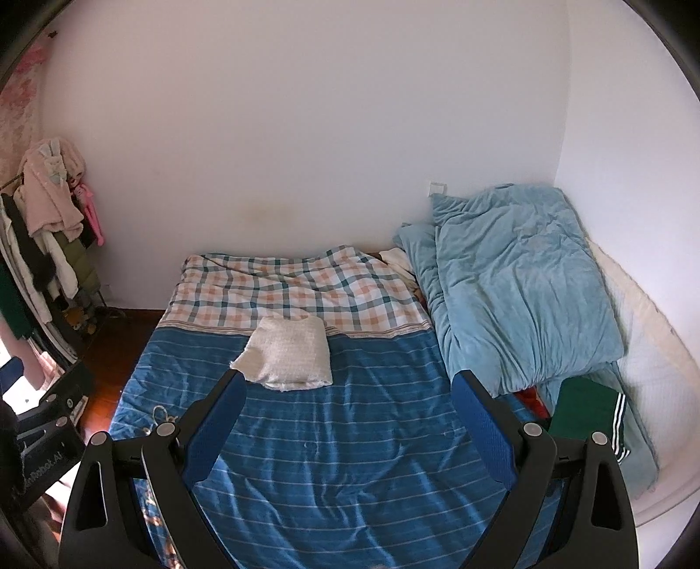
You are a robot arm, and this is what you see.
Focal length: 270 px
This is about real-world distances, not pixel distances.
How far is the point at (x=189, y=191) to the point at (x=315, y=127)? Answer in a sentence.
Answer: The distance from the point at (x=189, y=191) to the point at (x=315, y=127) is 0.687 m.
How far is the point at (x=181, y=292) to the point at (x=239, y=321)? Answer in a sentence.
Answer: The distance from the point at (x=181, y=292) to the point at (x=239, y=321) is 0.380 m.
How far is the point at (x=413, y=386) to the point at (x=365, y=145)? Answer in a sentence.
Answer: The distance from the point at (x=413, y=386) to the point at (x=365, y=145) is 1.013 m.
